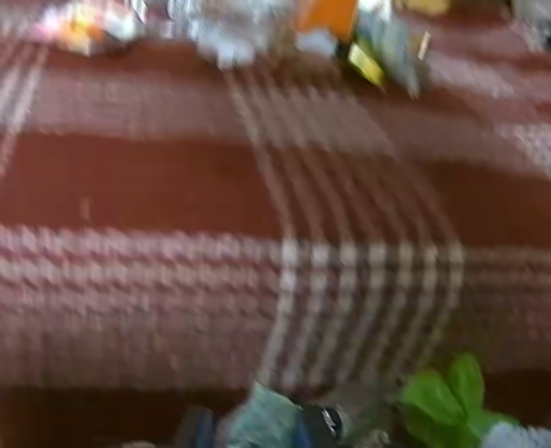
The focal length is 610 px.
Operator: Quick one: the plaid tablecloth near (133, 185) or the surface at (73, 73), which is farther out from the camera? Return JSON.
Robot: {"result": "surface at (73, 73)"}
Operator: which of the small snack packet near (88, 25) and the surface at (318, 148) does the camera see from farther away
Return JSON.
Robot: {"result": "small snack packet near (88, 25)"}
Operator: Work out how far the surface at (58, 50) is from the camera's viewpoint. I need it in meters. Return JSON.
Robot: {"result_m": 0.391}
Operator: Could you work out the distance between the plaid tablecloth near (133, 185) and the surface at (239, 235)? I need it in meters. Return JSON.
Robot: {"result_m": 0.054}
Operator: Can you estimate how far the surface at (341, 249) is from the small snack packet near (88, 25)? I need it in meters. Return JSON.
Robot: {"result_m": 0.256}
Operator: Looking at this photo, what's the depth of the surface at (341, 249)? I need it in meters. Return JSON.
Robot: {"result_m": 0.257}
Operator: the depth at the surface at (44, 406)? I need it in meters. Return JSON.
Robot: {"result_m": 0.254}
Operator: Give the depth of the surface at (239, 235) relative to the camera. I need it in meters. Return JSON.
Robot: {"result_m": 0.247}
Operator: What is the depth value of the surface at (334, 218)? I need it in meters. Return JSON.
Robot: {"result_m": 0.269}
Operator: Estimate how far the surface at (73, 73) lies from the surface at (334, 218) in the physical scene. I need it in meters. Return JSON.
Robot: {"result_m": 0.201}
